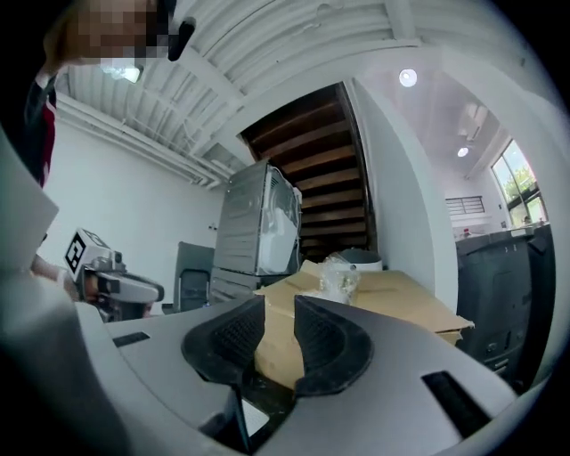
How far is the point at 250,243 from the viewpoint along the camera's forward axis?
832 millimetres

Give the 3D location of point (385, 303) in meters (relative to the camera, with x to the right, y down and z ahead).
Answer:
(0.269, 0.203, 0.283)

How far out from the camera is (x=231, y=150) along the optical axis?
1655mm

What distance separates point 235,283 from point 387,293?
0.823m

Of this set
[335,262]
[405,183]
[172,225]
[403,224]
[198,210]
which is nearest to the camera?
[335,262]

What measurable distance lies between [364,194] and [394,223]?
841mm

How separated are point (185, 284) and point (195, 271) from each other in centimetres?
26.4

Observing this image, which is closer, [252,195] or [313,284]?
[313,284]

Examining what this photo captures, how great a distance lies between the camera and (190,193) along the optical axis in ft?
6.961

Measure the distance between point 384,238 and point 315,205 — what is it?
0.996 m

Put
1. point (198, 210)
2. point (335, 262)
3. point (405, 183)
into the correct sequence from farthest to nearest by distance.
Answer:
point (198, 210)
point (405, 183)
point (335, 262)

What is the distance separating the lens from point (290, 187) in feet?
3.903

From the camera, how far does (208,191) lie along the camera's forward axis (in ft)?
8.020

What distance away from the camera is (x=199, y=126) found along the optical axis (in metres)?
1.415

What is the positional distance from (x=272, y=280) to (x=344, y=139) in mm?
1589

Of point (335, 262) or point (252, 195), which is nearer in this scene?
point (335, 262)

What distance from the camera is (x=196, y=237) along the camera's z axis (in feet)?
7.089

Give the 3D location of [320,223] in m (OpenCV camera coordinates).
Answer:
(0.581, -0.058, 2.173)

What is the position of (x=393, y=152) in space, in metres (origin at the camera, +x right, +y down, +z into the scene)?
(0.606, -0.419, 0.575)

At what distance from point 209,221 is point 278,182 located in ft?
6.542

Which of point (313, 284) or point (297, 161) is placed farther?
point (297, 161)

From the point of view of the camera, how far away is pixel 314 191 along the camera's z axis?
1.854 metres

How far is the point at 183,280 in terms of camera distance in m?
1.689
